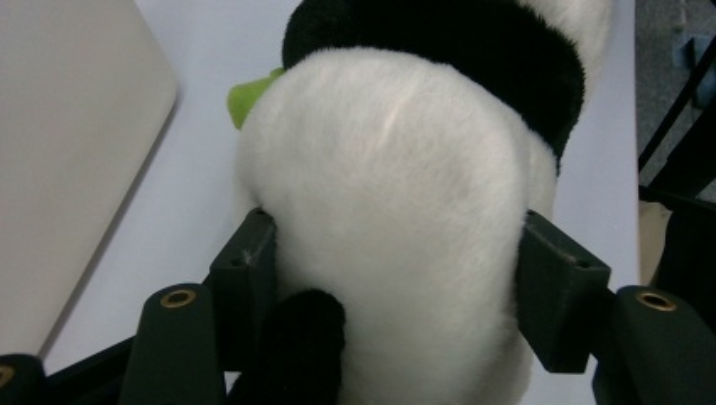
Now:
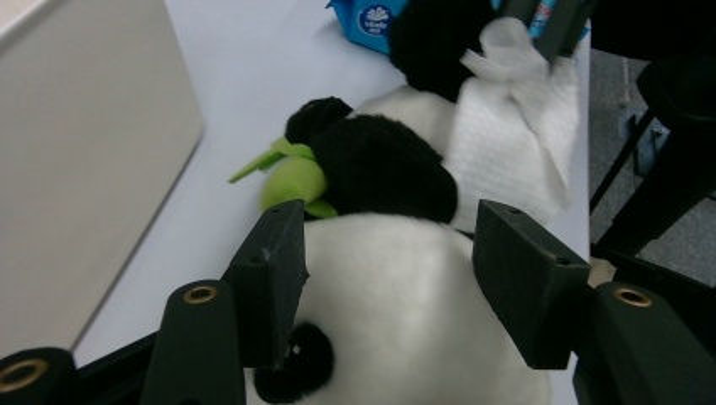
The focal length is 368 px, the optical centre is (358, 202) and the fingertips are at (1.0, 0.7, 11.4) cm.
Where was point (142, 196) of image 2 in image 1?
[110, 169]
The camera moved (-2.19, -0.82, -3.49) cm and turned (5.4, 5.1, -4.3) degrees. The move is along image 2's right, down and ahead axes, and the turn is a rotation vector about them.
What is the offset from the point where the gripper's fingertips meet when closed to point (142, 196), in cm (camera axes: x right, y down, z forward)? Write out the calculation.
Same point in image 1: (110, 169)
Lens distortion: small
Without the rotation = (110, 169) rotated by (-5.4, -5.1, 4.3) degrees = (63, 182)
Shift in x = 63 − 142 = -79 px
Pixels from centre = 63 − 358 = -295 px
Depth = (focal length × move right − pixels from centre × move ahead) ÷ shift = (368 × (-2.19) − (-295) × (-3.49)) ÷ (-79) = (-805.92 − 1029.55) ÷ (-79) = -1835.47 ÷ (-79) = 23.2 cm
Right of the camera = (x − centre x) × depth ÷ focal length = (142 − 358) × 23.2 ÷ 368 = -13.6 cm
Down from the camera = (y − centre y) × depth ÷ focal length = (196 − 202) × 23.2 ÷ 368 = -0.4 cm
Offset = (right, down, depth) − fingertips = (-13.6, -0.4, 23.2) − (1.0, 0.7, 11.4) = (-14.6, -1.1, 11.8) cm
Between the fingers? no
